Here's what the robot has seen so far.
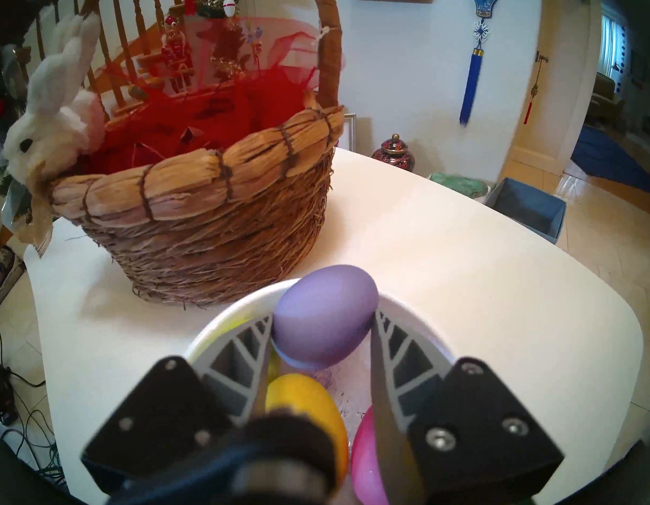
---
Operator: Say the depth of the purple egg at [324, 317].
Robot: around 109 mm
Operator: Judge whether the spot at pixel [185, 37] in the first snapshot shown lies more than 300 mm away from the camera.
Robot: yes
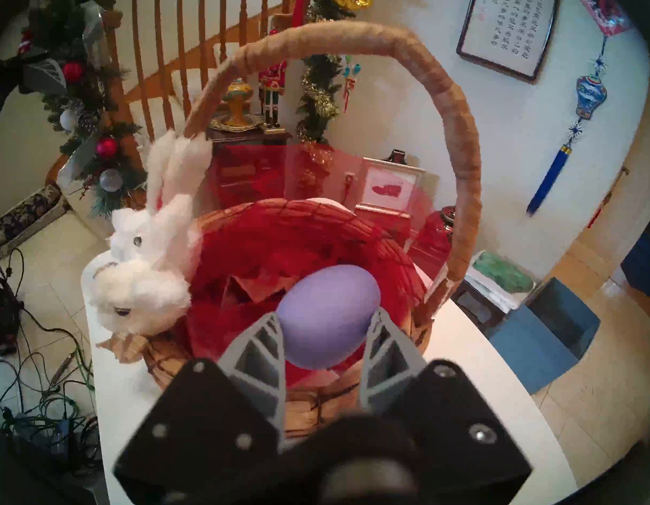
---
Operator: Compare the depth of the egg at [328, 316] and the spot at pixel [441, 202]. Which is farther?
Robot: the spot at pixel [441, 202]
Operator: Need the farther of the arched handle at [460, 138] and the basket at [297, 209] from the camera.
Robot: the basket
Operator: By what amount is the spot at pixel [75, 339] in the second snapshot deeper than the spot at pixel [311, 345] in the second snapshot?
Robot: around 830 mm
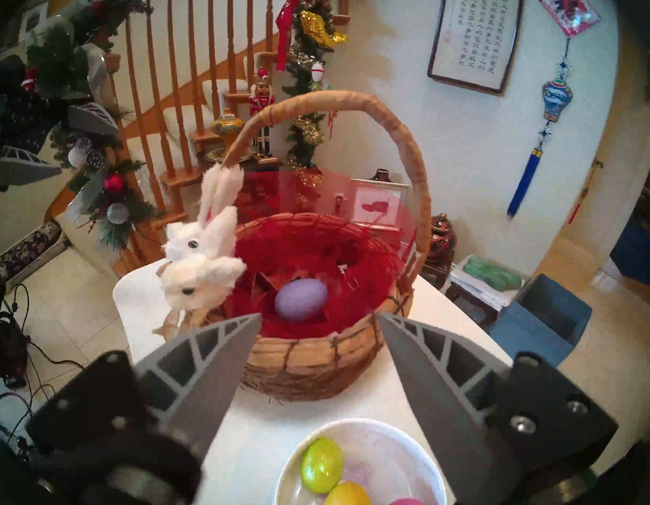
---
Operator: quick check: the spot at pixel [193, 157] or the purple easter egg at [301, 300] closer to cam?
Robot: the purple easter egg at [301, 300]
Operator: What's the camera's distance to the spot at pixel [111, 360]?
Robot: around 63 mm
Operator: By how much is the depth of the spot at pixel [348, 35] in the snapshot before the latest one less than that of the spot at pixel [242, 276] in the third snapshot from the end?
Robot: 82 mm
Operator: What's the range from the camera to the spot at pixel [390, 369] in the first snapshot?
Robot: around 78 mm
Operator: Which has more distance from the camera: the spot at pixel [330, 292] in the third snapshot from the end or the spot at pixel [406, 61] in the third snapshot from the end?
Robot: the spot at pixel [406, 61] in the third snapshot from the end
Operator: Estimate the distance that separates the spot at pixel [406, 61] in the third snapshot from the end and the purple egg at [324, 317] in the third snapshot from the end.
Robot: around 1417 mm
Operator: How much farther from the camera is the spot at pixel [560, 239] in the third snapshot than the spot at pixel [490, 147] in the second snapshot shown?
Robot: 844 mm
